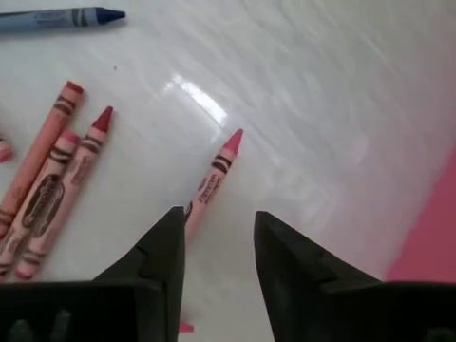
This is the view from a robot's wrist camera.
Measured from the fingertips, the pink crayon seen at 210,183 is 2.9 cm away.
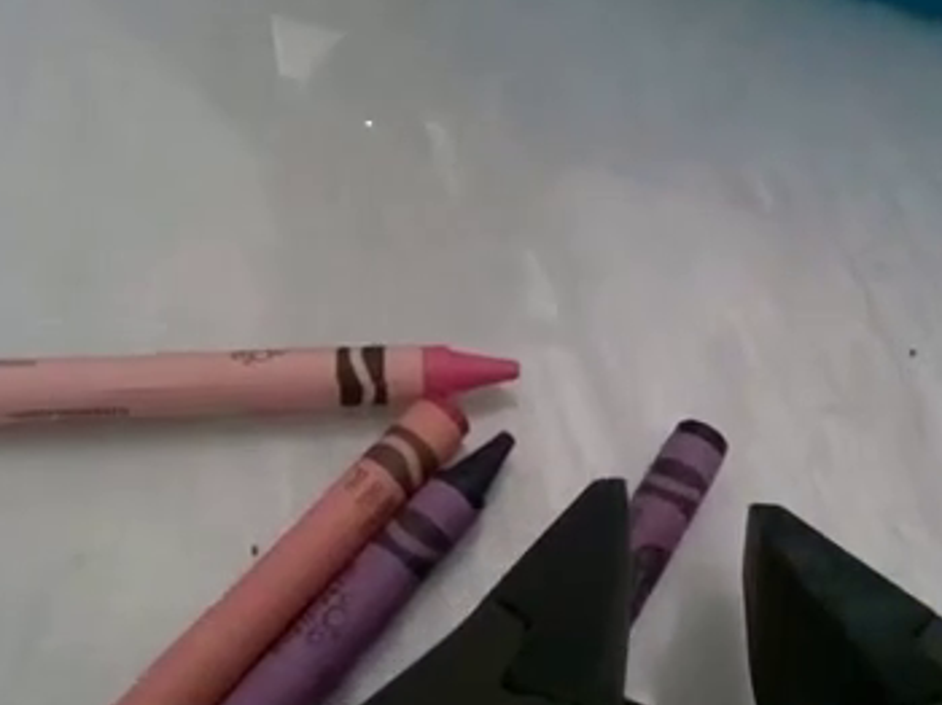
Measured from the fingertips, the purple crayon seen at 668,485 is 0.8 cm away.
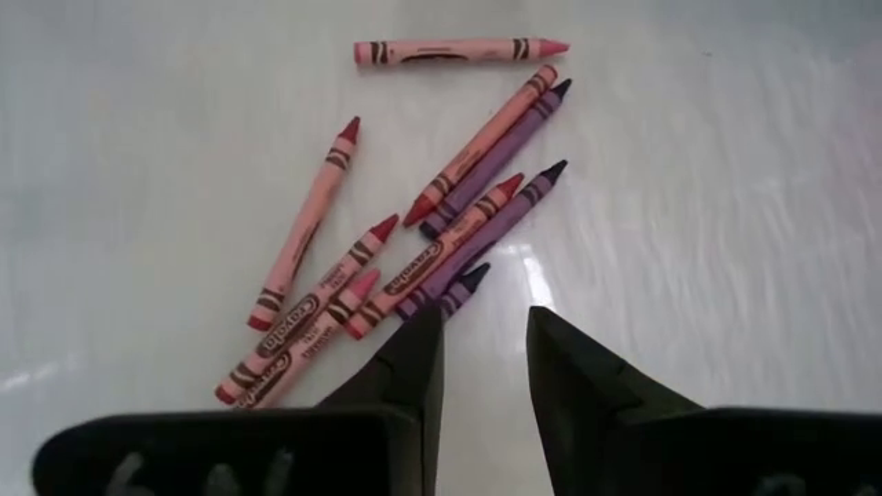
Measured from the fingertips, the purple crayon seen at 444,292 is 6.3 cm away.
